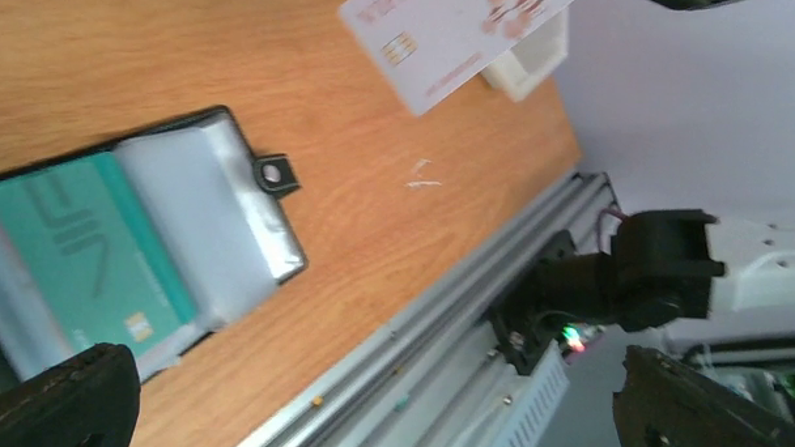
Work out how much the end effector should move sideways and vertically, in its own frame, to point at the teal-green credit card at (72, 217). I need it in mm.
left: 124, down: 27
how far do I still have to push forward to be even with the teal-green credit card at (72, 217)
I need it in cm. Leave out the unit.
10.9
